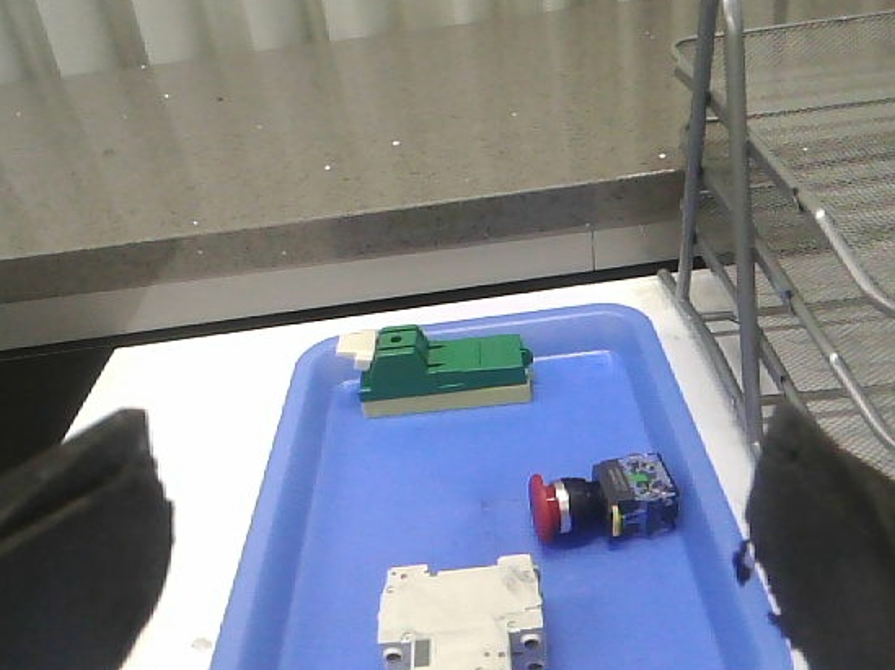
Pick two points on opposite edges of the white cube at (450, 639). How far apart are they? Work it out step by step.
True size: about 7.3 cm
Edges: (380, 646), (543, 632)
Size in pixels = sqrt((543 - 380)^2 + (646 - 632)^2) = 164 px
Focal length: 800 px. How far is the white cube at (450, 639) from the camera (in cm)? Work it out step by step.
Distance from the camera = focal length * true size / size in pixels = 800 * 7.3 / 164 = 35.6 cm
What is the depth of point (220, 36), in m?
1.184
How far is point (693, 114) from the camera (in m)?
0.504
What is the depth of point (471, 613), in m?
0.369
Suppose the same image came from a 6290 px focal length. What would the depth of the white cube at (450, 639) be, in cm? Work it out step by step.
Distance from the camera = focal length * true size / size in pixels = 6290 * 7.3 / 164 = 280.0 cm
